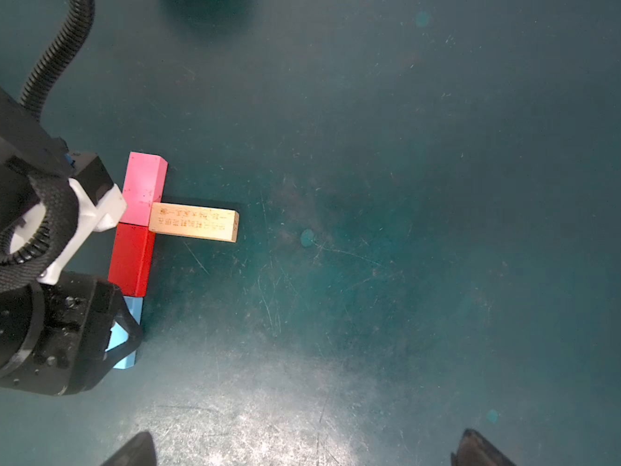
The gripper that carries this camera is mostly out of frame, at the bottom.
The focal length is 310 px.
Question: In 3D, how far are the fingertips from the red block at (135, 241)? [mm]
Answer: 251

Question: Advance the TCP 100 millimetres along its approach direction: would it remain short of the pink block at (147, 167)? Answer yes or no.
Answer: yes

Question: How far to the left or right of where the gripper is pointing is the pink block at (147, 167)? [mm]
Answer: 138 left

